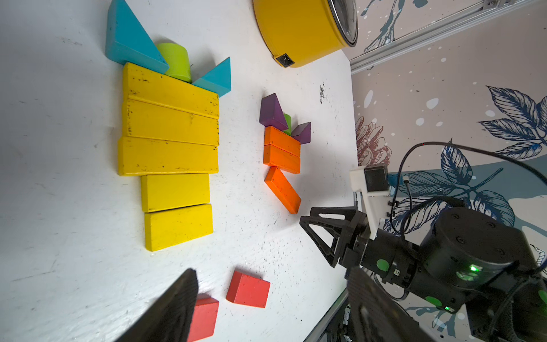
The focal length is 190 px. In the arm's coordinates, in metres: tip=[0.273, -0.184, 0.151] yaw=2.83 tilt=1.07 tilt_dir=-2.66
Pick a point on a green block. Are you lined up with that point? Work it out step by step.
Green block: at (173, 52)
Where the gripper would land if lowered vertically: (163, 247)
Offset right in the picture: about -0.012 m (measured in the arm's xy plane; from this camera angle, the point appears right of the landing spot)
Offset up in the picture: about 0.174 m
Picture right, in the arm's axes = (cos(yaw), sin(yaw)) = (cos(2.83), sin(2.83)) = (-0.952, 0.307)
Picture up, in the arm's axes = (-sin(yaw), cos(yaw)) = (-0.307, -0.952)
Move = offset right * picture right + offset up * picture up = -0.012 * (-0.952, 0.307) + 0.174 * (-0.307, -0.952) = (-0.042, -0.169) m
New position = tip + move = (0.273, -0.184) + (-0.042, -0.169) = (0.231, -0.353) m
Distance to move = sqrt((-0.042)^2 + (-0.169)^2) = 0.174 m
Lined up (within 0.02 m)? 0.174 >= 0.02, so no
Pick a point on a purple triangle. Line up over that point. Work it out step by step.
Purple triangle: at (272, 116)
Where the gripper would land if lowered vertically: (163, 247)
Offset right in the picture: about 0.131 m
Offset up in the picture: about 0.159 m
Picture right, in the arm's axes = (cos(yaw), sin(yaw)) = (cos(2.83), sin(2.83)) = (-0.952, 0.307)
Picture up, in the arm's axes = (-sin(yaw), cos(yaw)) = (-0.307, -0.952)
Move = offset right * picture right + offset up * picture up = 0.131 * (-0.952, 0.307) + 0.159 * (-0.307, -0.952) = (-0.174, -0.111) m
New position = tip + move = (0.273, -0.184) + (-0.174, -0.111) = (0.099, -0.295) m
Distance to move = sqrt((-0.174)^2 + (-0.111)^2) = 0.206 m
Lined up already (within 0.02 m)? 0.206 >= 0.02, so no
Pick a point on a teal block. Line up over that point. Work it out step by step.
Teal block: at (130, 45)
Where the gripper would land if lowered vertically: (163, 247)
Offset right in the picture: about -0.049 m
Offset up in the picture: about 0.148 m
Picture right, in the arm's axes = (cos(yaw), sin(yaw)) = (cos(2.83), sin(2.83)) = (-0.952, 0.307)
Picture up, in the arm's axes = (-sin(yaw), cos(yaw)) = (-0.307, -0.952)
Move = offset right * picture right + offset up * picture up = -0.049 * (-0.952, 0.307) + 0.148 * (-0.307, -0.952) = (0.001, -0.156) m
New position = tip + move = (0.273, -0.184) + (0.001, -0.156) = (0.274, -0.340) m
Distance to move = sqrt(0.001^2 + (-0.156)^2) = 0.156 m
Lined up already (within 0.02 m)? 0.156 >= 0.02, so no
